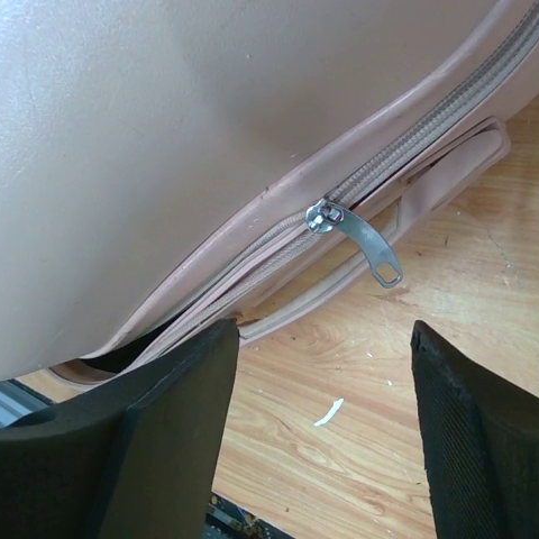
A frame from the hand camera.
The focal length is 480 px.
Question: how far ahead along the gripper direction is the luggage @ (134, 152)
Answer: 19 millimeters

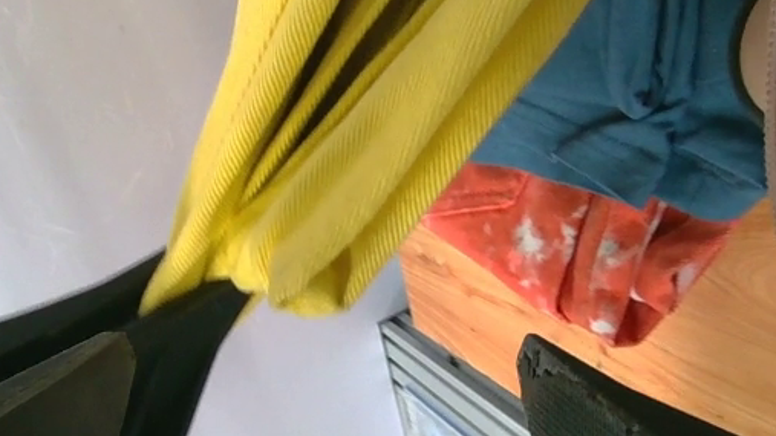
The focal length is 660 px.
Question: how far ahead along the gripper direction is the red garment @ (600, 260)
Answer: 93 millimeters

